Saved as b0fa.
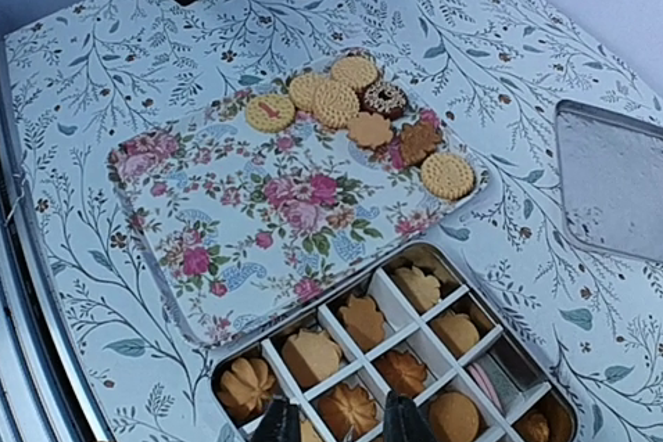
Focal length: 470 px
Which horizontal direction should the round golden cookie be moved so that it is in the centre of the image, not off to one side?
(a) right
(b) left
(b)
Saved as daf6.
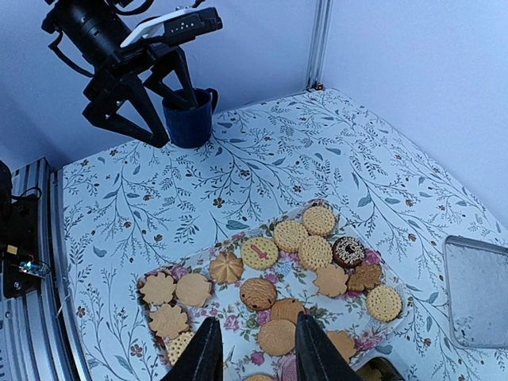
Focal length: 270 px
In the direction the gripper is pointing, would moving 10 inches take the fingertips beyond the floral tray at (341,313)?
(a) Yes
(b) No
(a)
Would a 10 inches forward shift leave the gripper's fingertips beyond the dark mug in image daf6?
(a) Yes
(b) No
(b)
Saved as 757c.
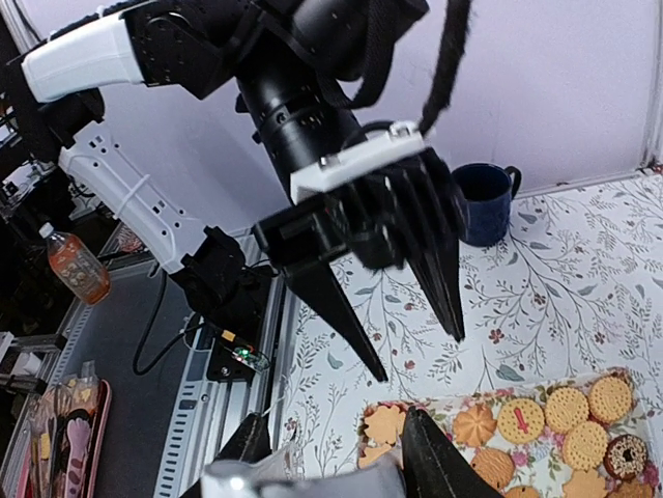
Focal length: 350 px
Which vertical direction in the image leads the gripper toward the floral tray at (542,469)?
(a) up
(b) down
(b)
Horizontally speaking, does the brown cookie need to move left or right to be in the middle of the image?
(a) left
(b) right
(a)
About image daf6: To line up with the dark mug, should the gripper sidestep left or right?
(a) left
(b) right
(a)
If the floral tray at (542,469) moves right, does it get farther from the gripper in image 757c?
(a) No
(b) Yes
(b)
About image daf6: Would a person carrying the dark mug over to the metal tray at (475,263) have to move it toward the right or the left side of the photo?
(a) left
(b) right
(b)
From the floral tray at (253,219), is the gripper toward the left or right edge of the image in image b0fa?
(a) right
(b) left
(a)
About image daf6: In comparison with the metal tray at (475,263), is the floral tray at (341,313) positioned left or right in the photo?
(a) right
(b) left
(b)
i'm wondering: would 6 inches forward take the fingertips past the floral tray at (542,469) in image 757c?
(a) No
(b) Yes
(b)
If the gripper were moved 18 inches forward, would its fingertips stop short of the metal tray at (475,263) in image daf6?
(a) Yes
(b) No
(b)
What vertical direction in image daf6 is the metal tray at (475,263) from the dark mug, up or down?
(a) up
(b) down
(b)
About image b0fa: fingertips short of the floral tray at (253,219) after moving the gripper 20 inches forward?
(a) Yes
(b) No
(b)
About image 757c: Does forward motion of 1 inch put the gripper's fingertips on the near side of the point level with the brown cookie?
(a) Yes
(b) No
(a)
